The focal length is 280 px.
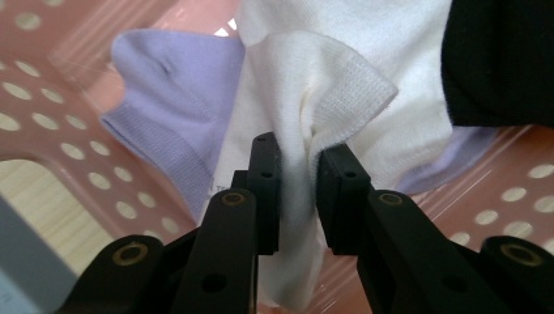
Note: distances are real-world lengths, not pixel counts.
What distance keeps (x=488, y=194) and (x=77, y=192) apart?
0.565ft

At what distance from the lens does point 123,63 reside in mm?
123

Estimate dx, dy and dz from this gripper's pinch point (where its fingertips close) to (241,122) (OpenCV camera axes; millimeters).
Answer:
(-26, -18, 15)

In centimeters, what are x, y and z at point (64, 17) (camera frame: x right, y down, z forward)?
(-9.7, -6.4, 12.8)

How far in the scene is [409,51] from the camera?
0.103 meters

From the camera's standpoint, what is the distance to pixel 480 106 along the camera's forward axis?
115 millimetres

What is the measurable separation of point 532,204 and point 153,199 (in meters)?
0.158

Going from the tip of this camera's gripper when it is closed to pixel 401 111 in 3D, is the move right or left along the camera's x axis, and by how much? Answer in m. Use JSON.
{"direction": "right", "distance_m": 0.039}

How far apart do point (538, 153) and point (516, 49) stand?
5.2cm

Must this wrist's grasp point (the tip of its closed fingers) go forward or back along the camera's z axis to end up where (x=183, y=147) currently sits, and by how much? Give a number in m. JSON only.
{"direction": "forward", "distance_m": 0.024}

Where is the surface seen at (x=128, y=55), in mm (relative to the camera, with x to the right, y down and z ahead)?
(-64, -44, 121)

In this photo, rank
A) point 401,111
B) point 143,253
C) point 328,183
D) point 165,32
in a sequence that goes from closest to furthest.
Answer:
point 143,253 < point 328,183 < point 401,111 < point 165,32

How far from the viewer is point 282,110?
0.099 meters

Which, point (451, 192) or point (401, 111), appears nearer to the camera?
point (401, 111)

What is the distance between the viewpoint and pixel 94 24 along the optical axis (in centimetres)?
13.7

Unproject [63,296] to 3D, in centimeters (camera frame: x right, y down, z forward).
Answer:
(-5.3, 3.4, 7.0)

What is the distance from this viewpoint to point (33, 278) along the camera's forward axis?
0.221 ft

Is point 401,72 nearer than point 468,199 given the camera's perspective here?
Yes

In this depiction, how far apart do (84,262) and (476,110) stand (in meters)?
0.203

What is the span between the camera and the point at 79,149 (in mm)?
110

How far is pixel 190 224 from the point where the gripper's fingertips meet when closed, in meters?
0.066

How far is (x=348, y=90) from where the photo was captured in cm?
9.5

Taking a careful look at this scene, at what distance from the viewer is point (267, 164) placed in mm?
88

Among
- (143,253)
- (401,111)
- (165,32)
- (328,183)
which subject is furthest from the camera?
(165,32)

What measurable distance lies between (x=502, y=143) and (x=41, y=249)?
189 mm

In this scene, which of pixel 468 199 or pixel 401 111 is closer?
pixel 401 111

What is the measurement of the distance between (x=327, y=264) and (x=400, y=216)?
0.089 meters
